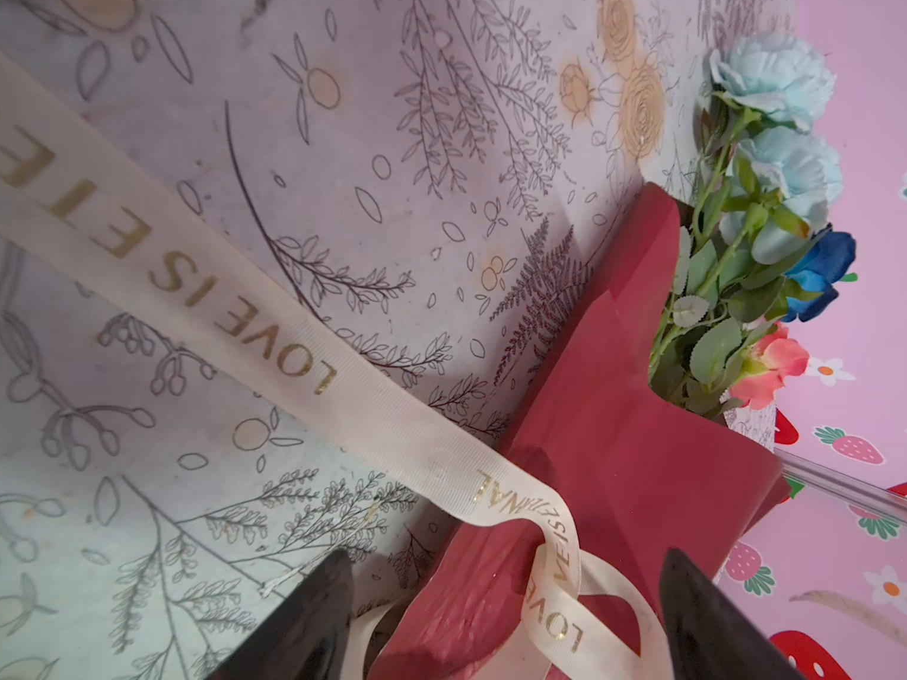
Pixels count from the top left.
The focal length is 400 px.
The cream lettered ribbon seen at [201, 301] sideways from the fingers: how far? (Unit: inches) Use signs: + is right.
-2.9
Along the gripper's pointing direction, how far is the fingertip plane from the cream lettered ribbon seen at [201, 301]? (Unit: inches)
1.2
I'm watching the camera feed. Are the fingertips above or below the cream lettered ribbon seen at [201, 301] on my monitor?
below
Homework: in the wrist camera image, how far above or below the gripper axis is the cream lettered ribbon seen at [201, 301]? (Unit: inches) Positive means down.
-2.1
